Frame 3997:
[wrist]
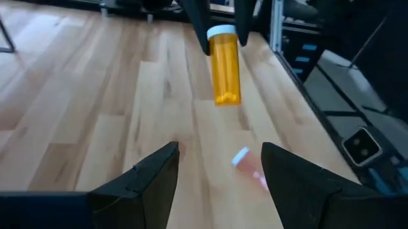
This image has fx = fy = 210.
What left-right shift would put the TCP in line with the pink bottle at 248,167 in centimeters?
right: 4.6
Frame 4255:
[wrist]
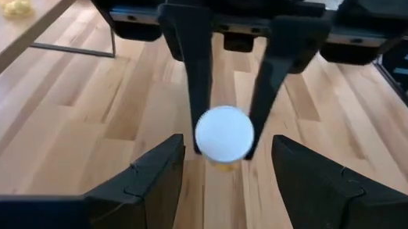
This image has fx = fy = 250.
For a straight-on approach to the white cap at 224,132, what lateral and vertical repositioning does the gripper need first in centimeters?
left: 0.4 / up: 0.9
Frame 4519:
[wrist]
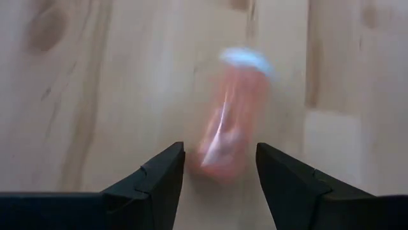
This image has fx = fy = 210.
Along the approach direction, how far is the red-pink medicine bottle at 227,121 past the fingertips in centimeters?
1.7
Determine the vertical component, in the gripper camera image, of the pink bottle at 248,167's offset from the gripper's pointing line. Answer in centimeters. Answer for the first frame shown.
down: 9.9
